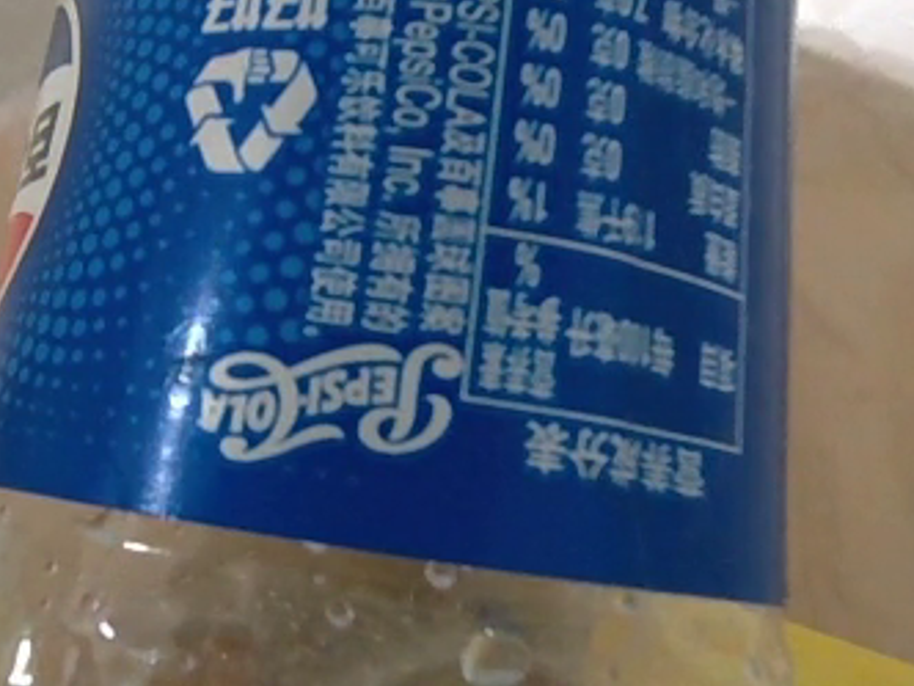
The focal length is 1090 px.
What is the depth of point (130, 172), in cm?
6.5
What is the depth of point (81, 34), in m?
0.07
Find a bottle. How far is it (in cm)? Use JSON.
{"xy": [367, 560], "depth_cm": 5.5}
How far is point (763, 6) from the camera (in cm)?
7.4
